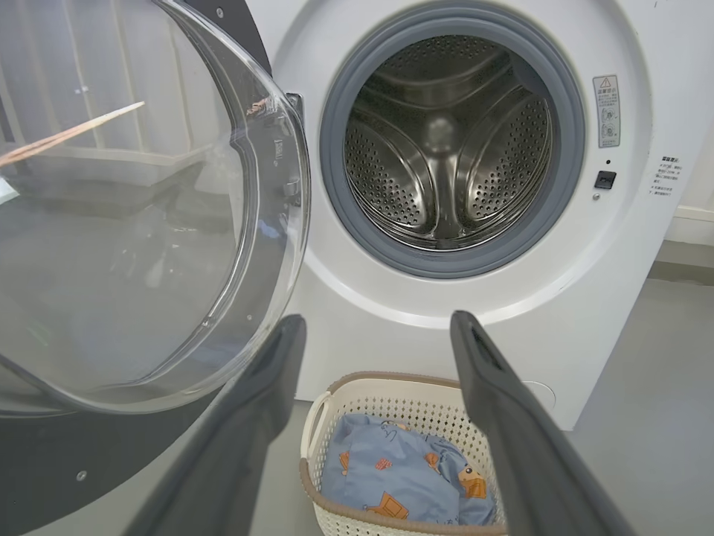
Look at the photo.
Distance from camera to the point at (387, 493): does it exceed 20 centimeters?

yes

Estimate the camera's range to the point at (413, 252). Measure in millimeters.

530 millimeters

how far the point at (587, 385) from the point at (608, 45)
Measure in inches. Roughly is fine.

19 inches

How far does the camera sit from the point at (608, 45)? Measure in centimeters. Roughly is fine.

36 centimeters

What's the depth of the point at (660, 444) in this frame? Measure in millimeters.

612 millimeters

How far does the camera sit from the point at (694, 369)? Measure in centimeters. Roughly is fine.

79 centimeters

